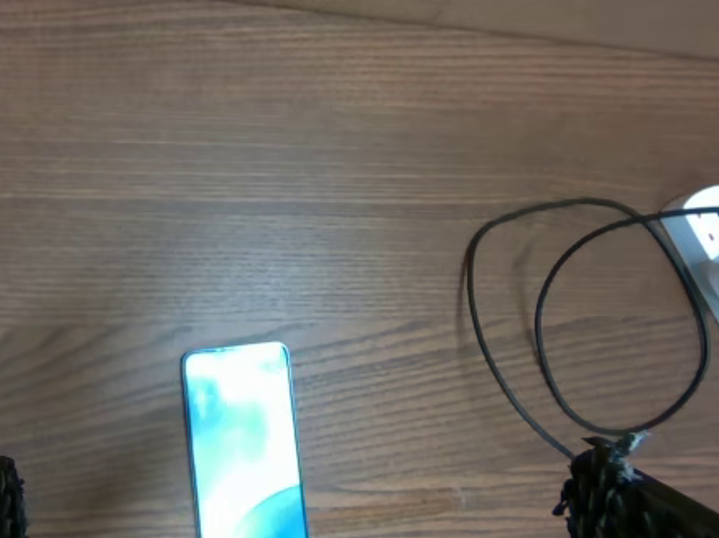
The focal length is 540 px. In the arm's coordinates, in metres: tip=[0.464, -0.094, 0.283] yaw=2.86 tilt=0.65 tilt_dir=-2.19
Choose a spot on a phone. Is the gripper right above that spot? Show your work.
Phone: at (252, 525)
Going straight down, the gripper lands at: (176, 406)
Offset right in the image ≈ 0.054 m
Offset up in the image ≈ -0.080 m
Image right, in the arm's axes = (cos(yaw), sin(yaw)) = (cos(2.86), sin(2.86)) = (-0.961, 0.278)
Image up, in the arm's axes = (-sin(yaw), cos(yaw)) = (-0.278, -0.961)
Move = offset right * image right + offset up * image up = 0.054 * (-0.961, 0.278) + (-0.080) * (-0.278, -0.961) = (-0.030, 0.092) m
Goal = tip + move = (0.464, -0.094) + (-0.030, 0.092) = (0.434, -0.002) m
Distance to move = sqrt((-0.030)^2 + 0.092^2) = 0.097 m
Lined up (within 0.02 m)? 0.097 >= 0.02, so no
